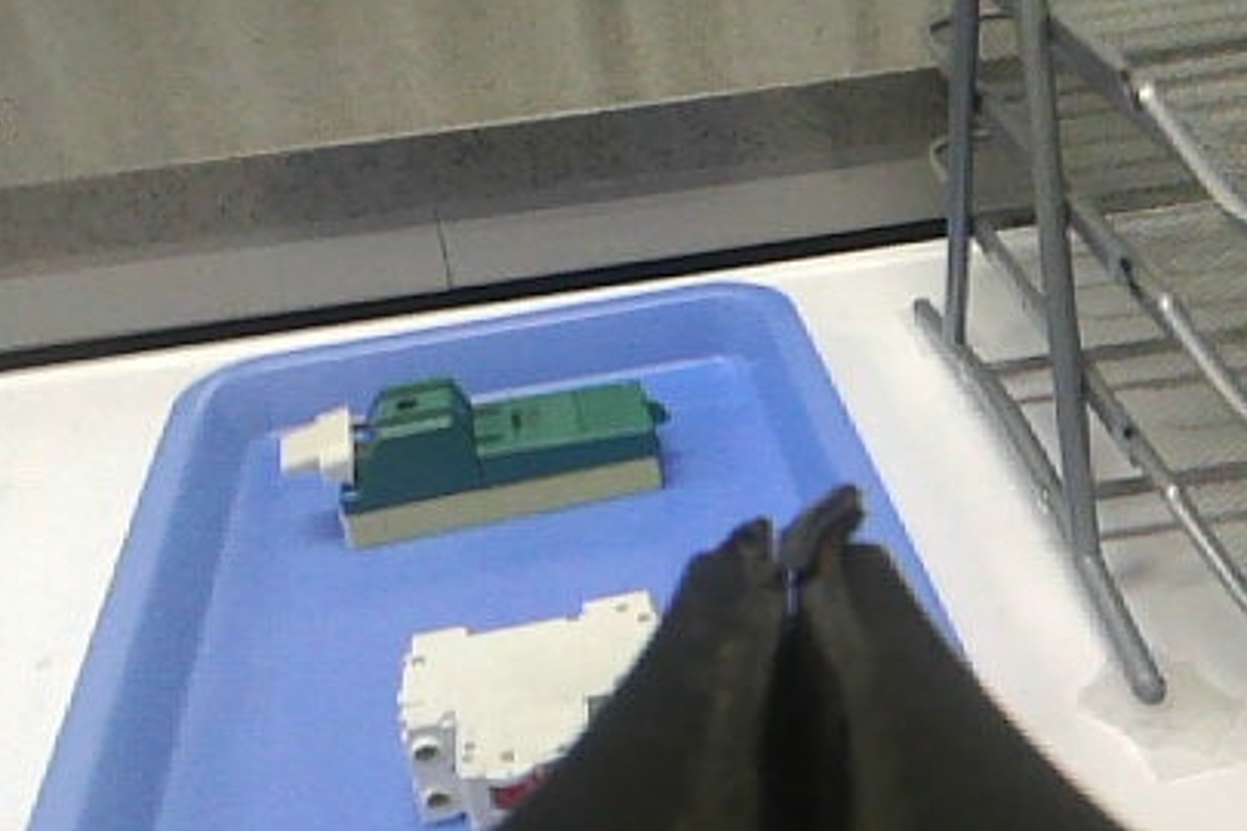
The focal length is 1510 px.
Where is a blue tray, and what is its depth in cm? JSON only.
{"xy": [223, 804], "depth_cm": 44.8}
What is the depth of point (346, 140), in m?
0.709
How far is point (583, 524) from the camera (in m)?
0.564
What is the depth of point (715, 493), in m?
0.576
